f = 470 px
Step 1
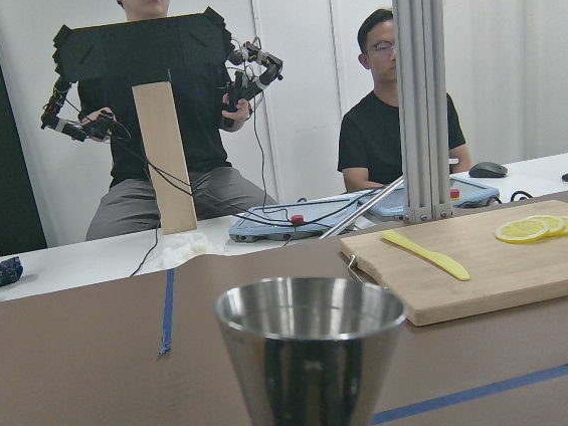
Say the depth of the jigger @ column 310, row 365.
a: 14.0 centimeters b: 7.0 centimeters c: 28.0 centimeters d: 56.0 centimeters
a

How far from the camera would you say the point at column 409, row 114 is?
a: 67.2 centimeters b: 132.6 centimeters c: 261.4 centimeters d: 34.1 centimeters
a

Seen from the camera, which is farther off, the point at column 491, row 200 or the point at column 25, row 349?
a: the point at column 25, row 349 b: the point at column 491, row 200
b

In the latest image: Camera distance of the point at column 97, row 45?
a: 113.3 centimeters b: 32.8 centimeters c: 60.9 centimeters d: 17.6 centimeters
a

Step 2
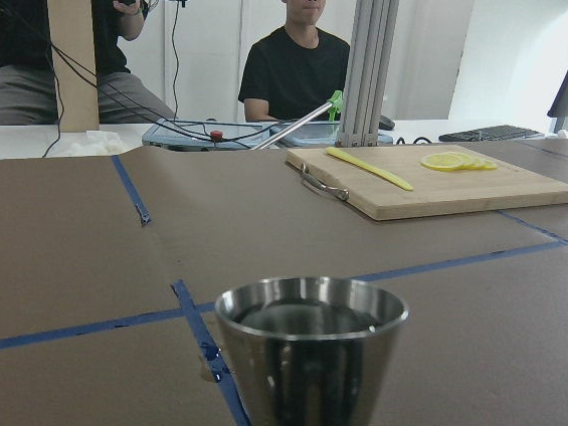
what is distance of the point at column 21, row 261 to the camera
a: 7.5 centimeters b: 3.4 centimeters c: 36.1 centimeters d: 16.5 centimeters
c

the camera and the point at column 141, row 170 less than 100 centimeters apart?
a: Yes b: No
a

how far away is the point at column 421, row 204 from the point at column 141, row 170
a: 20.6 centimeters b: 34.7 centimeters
b

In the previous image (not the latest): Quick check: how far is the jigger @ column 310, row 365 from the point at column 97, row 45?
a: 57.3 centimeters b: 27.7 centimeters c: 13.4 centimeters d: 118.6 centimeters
d

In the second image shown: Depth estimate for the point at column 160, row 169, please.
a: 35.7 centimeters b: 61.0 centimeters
b

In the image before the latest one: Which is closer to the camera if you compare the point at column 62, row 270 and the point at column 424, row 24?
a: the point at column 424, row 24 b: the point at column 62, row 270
a

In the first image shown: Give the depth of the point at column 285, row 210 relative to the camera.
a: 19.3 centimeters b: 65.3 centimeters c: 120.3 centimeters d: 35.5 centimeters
c

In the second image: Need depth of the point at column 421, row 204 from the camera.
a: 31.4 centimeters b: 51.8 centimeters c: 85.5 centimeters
b

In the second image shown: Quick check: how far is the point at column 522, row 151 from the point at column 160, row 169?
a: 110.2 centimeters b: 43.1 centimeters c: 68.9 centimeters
c

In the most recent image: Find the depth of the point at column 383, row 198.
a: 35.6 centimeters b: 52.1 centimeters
b

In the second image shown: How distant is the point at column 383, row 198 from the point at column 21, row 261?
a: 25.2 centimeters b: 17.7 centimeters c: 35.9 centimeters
c

